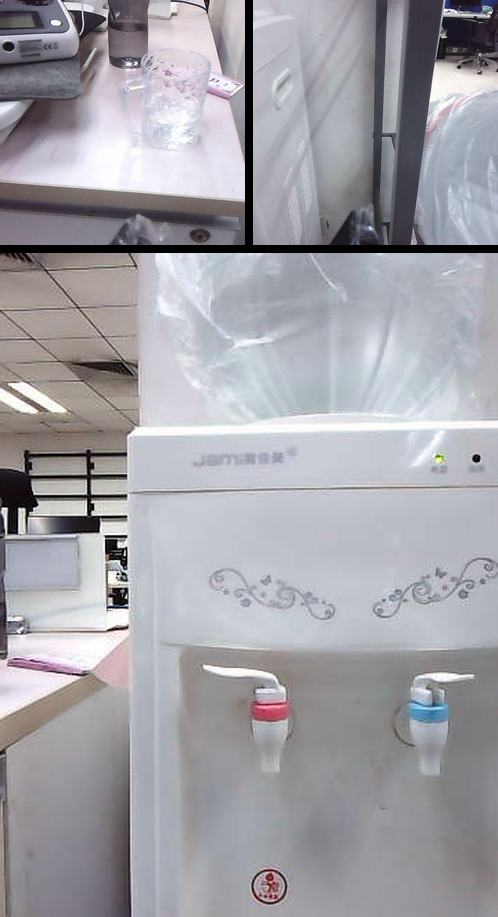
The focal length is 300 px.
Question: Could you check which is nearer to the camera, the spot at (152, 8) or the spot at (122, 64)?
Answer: The spot at (122, 64)

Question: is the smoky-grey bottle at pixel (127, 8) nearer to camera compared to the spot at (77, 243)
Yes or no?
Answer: No

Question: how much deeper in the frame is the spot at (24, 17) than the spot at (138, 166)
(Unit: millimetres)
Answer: Approximately 64 millimeters

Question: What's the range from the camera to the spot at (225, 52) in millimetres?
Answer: Approximately 672 millimeters

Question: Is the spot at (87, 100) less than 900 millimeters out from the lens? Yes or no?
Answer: Yes

